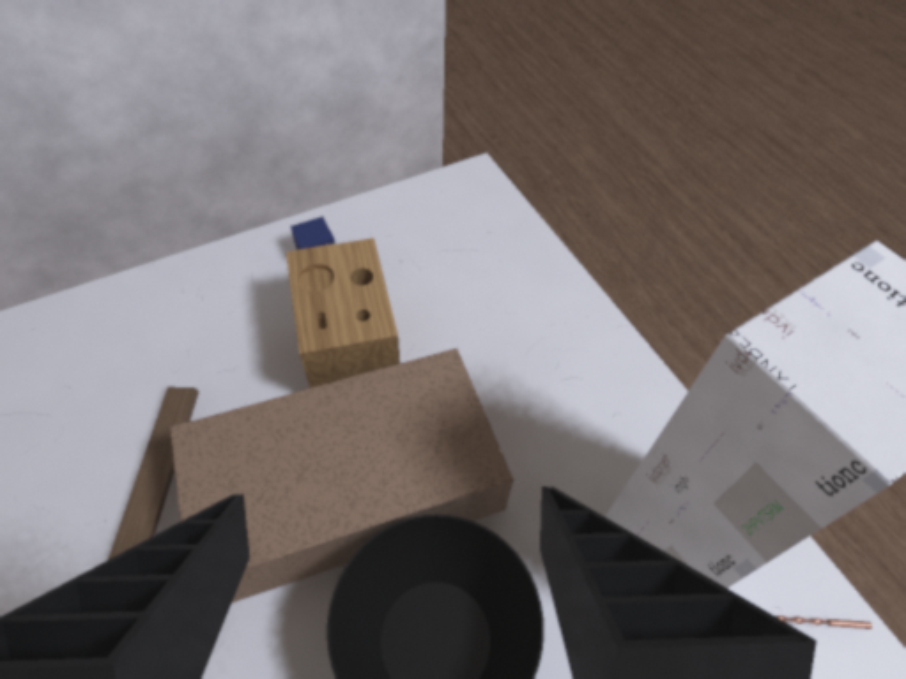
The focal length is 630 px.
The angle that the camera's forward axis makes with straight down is 35°.
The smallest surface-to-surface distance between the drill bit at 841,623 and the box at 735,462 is 0.03m.
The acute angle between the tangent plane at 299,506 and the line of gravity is 90°.
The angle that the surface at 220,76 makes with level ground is 90°.
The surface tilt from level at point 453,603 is 0°.
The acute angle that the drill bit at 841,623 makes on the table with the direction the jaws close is 5°.
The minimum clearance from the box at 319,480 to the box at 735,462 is 0.06m.
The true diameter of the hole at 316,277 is 0.03m.
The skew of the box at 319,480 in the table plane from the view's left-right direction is 19°.
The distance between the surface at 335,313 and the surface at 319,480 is 0.12m.
